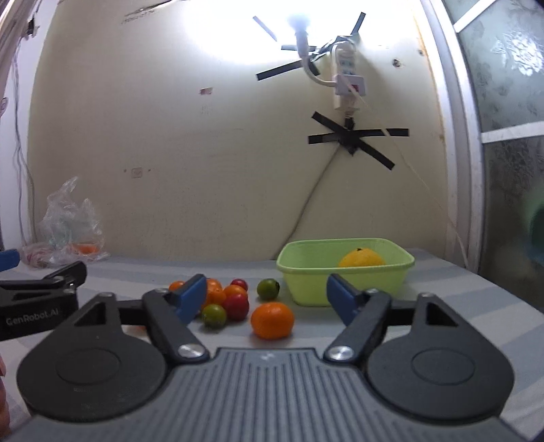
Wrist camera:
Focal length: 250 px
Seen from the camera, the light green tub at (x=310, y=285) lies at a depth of 28.3 cm.
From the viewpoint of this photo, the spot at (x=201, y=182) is 56.7 cm away.
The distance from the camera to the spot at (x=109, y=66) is 55.3 cm.
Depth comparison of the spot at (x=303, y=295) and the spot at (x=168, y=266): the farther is the spot at (x=168, y=266).
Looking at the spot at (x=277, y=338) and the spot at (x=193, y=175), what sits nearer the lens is the spot at (x=277, y=338).
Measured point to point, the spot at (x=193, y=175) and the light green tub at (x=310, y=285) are 39.9 cm apart.
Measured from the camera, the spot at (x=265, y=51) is 50.9 cm away.
